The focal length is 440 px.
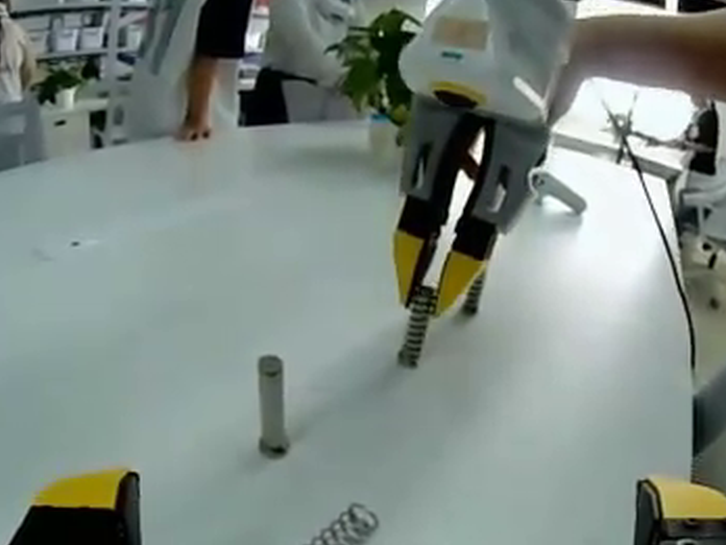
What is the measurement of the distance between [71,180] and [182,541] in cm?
74.4

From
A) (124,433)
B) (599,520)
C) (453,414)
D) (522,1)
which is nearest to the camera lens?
(522,1)

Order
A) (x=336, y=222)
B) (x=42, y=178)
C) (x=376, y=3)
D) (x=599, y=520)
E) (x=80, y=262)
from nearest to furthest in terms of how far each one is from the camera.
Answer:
(x=599, y=520) → (x=80, y=262) → (x=336, y=222) → (x=42, y=178) → (x=376, y=3)

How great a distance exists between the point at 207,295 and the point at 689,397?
1.329 ft

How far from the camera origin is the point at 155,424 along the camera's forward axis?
220 mm

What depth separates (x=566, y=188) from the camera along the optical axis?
0.700m

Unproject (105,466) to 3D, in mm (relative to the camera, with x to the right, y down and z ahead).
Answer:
(-137, 100, 186)

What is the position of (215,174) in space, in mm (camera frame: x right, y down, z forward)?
(-262, -173, 736)

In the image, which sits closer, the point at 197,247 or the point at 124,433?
the point at 124,433

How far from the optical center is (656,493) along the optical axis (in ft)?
0.273

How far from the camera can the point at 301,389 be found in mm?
264

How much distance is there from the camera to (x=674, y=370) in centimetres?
29.9

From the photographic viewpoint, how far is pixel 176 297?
1.140 feet

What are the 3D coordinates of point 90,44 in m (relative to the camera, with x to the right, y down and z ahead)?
(-2.944, -2.402, 3.572)

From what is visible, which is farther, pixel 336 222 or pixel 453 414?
pixel 336 222

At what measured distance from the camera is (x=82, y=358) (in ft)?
0.856

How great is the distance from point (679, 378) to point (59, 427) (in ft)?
1.468

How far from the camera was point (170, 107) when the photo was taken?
3.357 ft

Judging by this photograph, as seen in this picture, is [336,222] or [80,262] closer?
[80,262]

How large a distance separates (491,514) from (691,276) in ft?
11.201

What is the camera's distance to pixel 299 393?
25.9 cm

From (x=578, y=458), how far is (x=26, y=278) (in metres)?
0.490

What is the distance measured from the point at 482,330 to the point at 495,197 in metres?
0.140
